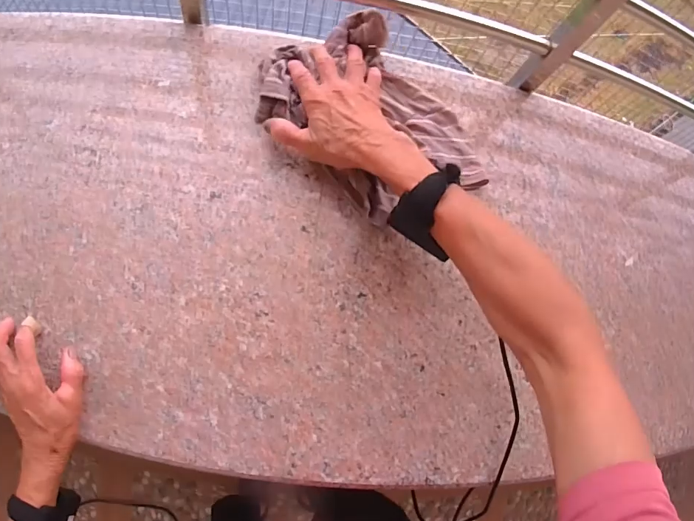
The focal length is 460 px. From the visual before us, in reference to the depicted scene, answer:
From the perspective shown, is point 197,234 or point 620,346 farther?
point 620,346

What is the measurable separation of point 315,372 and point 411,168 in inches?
7.98

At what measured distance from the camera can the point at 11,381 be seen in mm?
312

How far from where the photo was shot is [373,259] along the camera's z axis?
1.454 ft

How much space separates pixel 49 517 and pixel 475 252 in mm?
442

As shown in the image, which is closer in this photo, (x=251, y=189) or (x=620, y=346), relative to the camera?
(x=251, y=189)

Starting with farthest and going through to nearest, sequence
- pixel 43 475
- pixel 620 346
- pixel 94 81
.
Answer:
pixel 620 346 → pixel 94 81 → pixel 43 475

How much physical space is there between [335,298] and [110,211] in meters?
0.237

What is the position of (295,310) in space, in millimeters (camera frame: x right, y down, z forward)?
(-48, 47, 421)

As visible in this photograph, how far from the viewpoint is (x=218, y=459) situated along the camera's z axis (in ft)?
1.258

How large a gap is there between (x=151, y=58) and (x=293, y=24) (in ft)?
0.576

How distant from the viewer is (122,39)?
1.418ft

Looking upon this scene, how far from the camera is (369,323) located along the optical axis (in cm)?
43.2

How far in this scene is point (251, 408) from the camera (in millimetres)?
398

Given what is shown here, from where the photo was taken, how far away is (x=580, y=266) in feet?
1.605

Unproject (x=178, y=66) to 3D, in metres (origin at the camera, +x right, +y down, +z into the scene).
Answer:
(-0.184, -0.209, 0.441)

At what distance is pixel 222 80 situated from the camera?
17.51 inches

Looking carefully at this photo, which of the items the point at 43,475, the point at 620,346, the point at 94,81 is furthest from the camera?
the point at 620,346

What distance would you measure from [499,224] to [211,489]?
1.143 m

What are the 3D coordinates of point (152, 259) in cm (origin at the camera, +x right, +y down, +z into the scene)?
(-18.2, 0.2, 40.1)

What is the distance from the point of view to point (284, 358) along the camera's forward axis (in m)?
0.412

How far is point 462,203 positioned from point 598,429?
195mm
